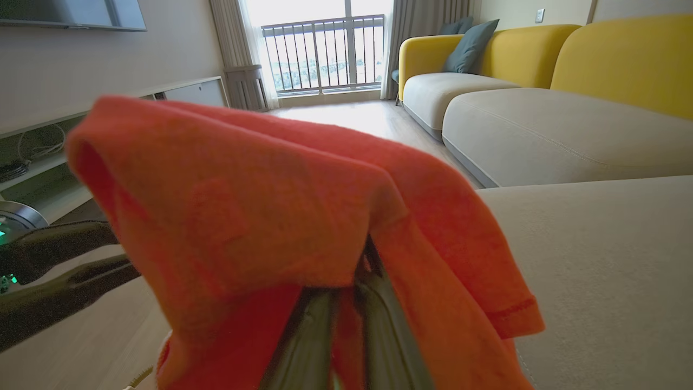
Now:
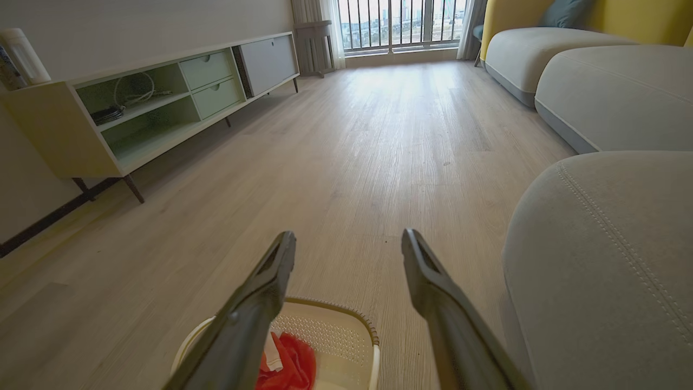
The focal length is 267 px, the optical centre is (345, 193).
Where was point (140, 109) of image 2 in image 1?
[47, 164]
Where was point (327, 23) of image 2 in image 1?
[257, 67]
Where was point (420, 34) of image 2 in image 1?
[346, 77]
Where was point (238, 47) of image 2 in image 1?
[162, 94]
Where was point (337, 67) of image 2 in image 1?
[270, 107]
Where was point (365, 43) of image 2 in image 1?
[296, 85]
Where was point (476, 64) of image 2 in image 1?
[397, 103]
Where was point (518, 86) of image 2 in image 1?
[429, 124]
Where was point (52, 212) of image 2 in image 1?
out of view
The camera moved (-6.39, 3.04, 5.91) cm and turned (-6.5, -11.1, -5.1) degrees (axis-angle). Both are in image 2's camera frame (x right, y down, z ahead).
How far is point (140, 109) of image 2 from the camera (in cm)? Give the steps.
Same point in image 1: (47, 164)
Lens distortion: too large to triangulate
Depth ≈ 115.4 cm
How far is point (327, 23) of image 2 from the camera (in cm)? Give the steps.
Same point in image 1: (257, 67)
Lens distortion: small
With the camera's turn undone = (257, 67) rotated by (6.5, 11.1, 5.1) degrees = (321, 28)
Parallax in x = 321 − 327 = -6 px, too small to triangulate
Depth ≈ 291.3 cm
